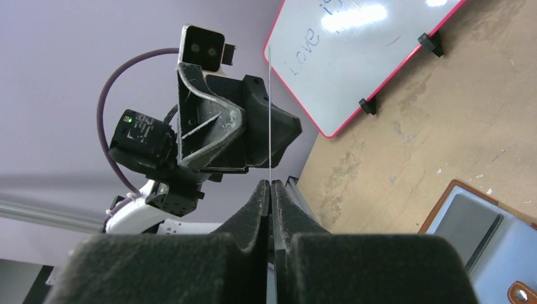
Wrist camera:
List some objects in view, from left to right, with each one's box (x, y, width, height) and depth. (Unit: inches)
- black plastic clip: [222, 44, 14, 22]; 11.9 in
- whiteboard with red frame: [264, 0, 201, 138]; 22.1 in
- black plastic clip: [359, 96, 18, 19]; 20.9 in
- black plastic clip: [418, 32, 27, 25]; 16.1 in

